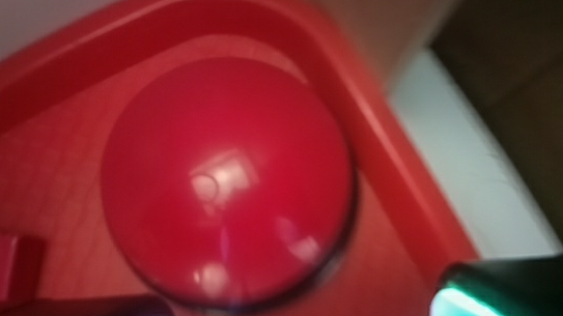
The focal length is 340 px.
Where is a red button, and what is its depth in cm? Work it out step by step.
Pixel: (229, 174)
Edge pixels: (177, 68), (276, 298)
Apparent size = √((276 − 177)² + (298 − 68)²) = 250 px
True size ≈ 7.4 cm
Distance from the camera = focal length × true size / apparent size = 340 × 7.4 / 250 = 10.1 cm
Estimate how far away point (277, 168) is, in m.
0.10
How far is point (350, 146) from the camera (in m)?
0.14
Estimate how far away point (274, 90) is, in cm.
10.3
